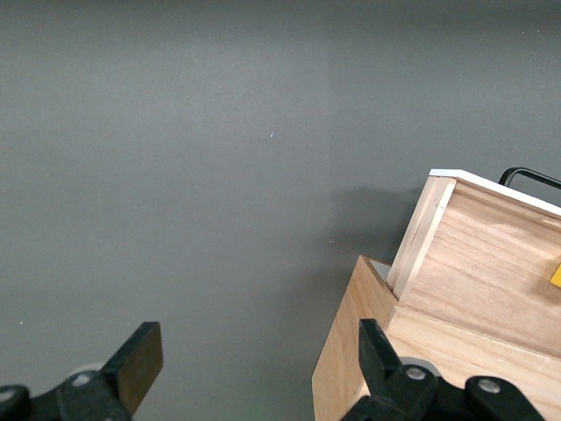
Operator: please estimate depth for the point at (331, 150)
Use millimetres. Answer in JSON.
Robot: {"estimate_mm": 562}
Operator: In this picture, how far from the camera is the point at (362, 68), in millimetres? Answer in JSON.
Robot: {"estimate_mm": 536}
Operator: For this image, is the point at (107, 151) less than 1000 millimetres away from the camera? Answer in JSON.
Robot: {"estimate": true}
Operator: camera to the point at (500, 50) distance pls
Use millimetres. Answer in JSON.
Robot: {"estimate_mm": 524}
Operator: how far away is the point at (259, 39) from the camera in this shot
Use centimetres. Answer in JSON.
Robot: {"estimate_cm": 53.3}
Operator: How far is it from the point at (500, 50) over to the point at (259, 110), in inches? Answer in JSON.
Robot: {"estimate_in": 15.3}
